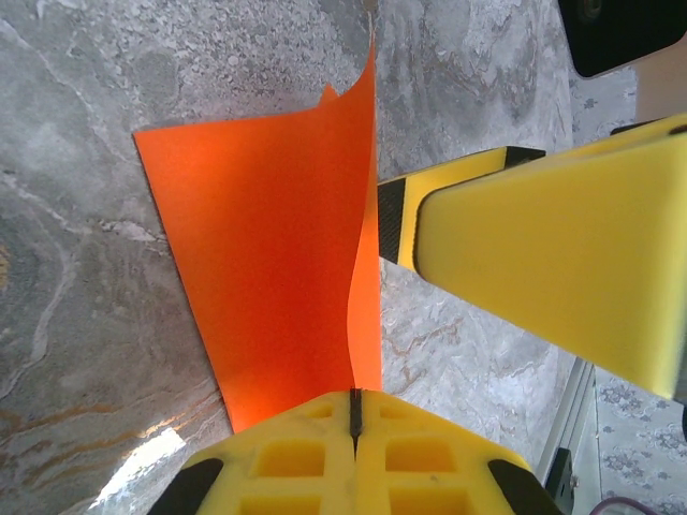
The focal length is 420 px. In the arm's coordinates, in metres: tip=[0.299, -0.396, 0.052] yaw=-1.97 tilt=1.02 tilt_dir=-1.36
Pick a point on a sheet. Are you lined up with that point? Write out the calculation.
Sheet: pixel (268, 247)
Spot straight below the gripper: (251, 392)
Offset right in the picture: about 0.004 m
Offset up in the picture: about 0.040 m
Picture right, in the arm's axes = (cos(yaw), sin(yaw)) = (cos(-1.97), sin(-1.97)) = (-0.389, -0.921)
Picture up, in the arm's axes = (-sin(yaw), cos(yaw)) = (0.921, -0.389)
Move = offset right * picture right + offset up * picture up = 0.004 * (-0.389, -0.921) + 0.040 * (0.921, -0.389) = (0.035, -0.019) m
New position = tip + move = (0.299, -0.396) + (0.035, -0.019) = (0.334, -0.415) m
Distance to move = sqrt(0.035^2 + (-0.019)^2) = 0.040 m
Lined up (within 0.02 m)? 0.040 >= 0.02, so no
